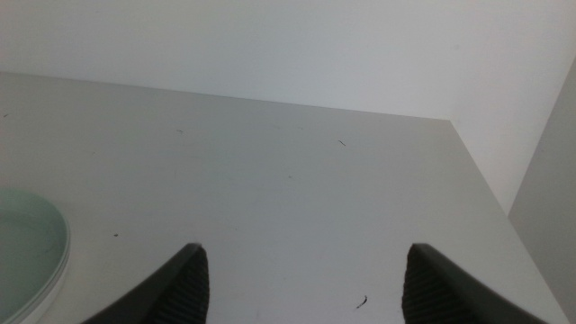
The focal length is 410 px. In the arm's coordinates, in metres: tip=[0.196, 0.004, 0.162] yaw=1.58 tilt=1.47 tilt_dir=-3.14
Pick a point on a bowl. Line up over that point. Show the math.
Bowl: at (26, 247)
Spot straight below the gripper: below the image
Gap right in the image ≈ -0.206 m
Gap up in the image ≈ 0.166 m
Image right, in the arm's axes = (cos(yaw), sin(yaw)) = (cos(1.58), sin(1.58)) = (-0.009, 1.000)
Image up, in the arm's axes = (-sin(yaw), cos(yaw)) = (-1.000, -0.009)
Move = gap right · image right + gap up · image up = -0.206 · (-0.009, 1.000) + 0.166 · (-1.000, -0.009) = (-0.164, -0.207) m
Goal = tip + move = (0.196, 0.004) + (-0.164, -0.207) = (0.032, -0.203) m
Length of the move = √((-0.164)² + (-0.207)²) = 0.264 m
Lined up already (within 0.02 m)? 0.264 ≥ 0.02, so no
